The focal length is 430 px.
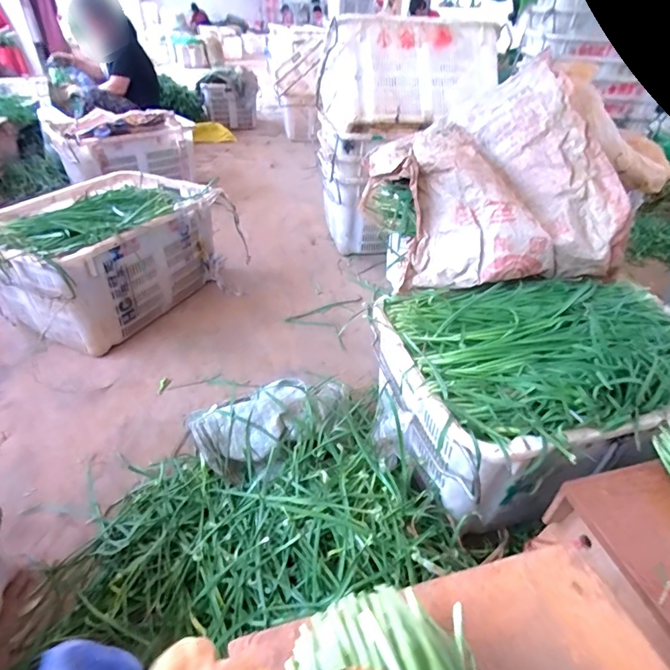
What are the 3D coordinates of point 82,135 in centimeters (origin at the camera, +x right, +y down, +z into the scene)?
(-104.3, -82.4, 177.7)

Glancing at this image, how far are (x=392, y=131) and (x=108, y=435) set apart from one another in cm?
124.2

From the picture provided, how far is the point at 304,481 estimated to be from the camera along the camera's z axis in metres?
0.799

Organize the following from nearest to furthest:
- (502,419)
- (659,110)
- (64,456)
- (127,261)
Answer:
(502,419), (64,456), (127,261), (659,110)

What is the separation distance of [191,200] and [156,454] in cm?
76.0

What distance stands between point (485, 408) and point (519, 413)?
52mm

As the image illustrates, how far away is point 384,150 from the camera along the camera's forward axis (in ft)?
3.909

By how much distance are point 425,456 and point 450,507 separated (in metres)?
0.098

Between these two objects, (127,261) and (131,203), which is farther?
(131,203)

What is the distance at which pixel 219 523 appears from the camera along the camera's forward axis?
2.589 ft

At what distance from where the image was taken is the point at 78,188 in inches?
53.55

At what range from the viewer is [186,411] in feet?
3.684

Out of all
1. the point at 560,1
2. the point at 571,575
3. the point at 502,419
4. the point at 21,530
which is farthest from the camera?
the point at 560,1

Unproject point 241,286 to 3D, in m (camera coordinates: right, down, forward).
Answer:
(-0.333, -0.170, 1.529)

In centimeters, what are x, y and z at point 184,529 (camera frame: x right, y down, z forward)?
(-28.5, 36.7, 81.4)

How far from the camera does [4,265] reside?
107.7cm

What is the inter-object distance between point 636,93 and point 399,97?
1.088 m

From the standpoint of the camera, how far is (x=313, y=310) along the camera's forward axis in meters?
1.463

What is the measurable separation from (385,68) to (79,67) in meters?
1.827

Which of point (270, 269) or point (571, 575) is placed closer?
point (571, 575)

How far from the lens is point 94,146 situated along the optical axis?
5.967 ft

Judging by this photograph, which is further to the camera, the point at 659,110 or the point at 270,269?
the point at 659,110

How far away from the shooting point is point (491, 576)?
45.1 cm
